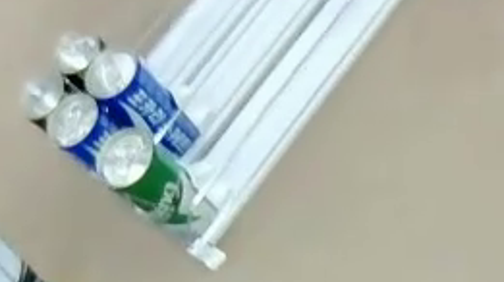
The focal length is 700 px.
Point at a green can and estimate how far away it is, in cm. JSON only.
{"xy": [130, 167], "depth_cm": 55.3}
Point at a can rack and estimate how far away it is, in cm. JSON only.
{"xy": [277, 28], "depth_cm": 72.3}
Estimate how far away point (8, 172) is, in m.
0.81
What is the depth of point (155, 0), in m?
0.82
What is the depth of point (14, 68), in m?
0.88
